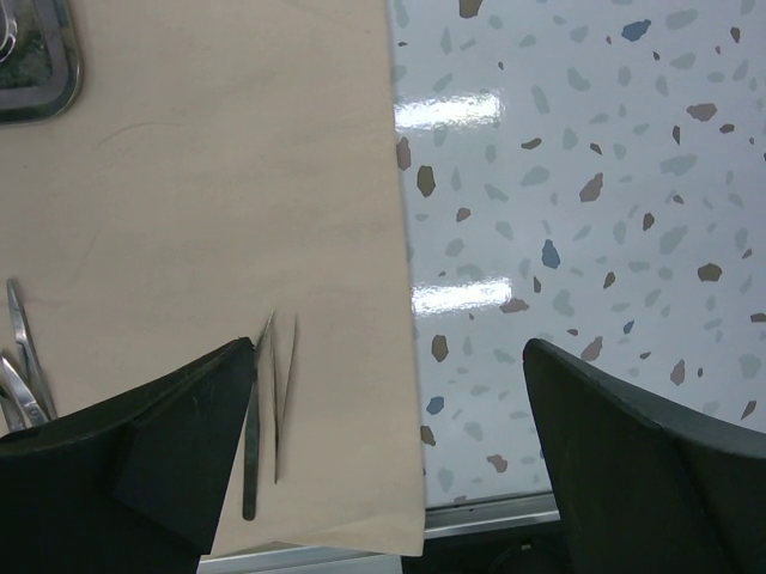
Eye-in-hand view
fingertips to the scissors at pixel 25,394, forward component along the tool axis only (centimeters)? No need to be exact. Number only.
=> 7
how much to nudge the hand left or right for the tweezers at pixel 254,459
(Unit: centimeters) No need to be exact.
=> 10 to the left
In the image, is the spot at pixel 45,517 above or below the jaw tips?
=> below
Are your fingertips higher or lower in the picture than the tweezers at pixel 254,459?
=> higher
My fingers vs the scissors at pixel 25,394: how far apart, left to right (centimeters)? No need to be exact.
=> 25 to the left
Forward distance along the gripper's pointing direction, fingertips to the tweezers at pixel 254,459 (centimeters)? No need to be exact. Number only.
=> 5
